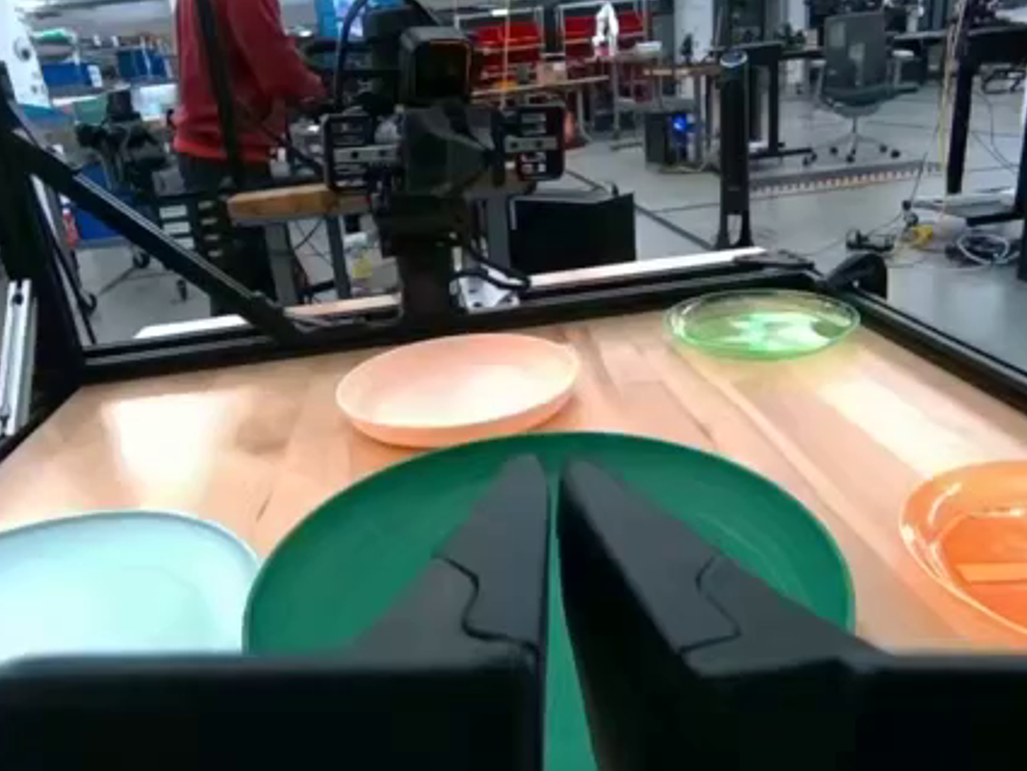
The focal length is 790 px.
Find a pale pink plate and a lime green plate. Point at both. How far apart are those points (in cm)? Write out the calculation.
Pale pink plate: pixel (460, 387), depth ~ 62.9 cm
Lime green plate: pixel (755, 325), depth ~ 68.2 cm
Gap across the image ~ 26.1 cm
Depth gap = 68.2 - 62.9 = 5.3 cm
Total distance = sqrt(gap across the image**2 + depth gap**2) = sqrt(26.1**2 + 5.3**2) = 26.6 cm
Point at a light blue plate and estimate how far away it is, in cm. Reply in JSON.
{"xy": [126, 581], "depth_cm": 41.4}
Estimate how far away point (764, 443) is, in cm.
48.7
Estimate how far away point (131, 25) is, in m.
4.32
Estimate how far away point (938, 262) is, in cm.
379.3
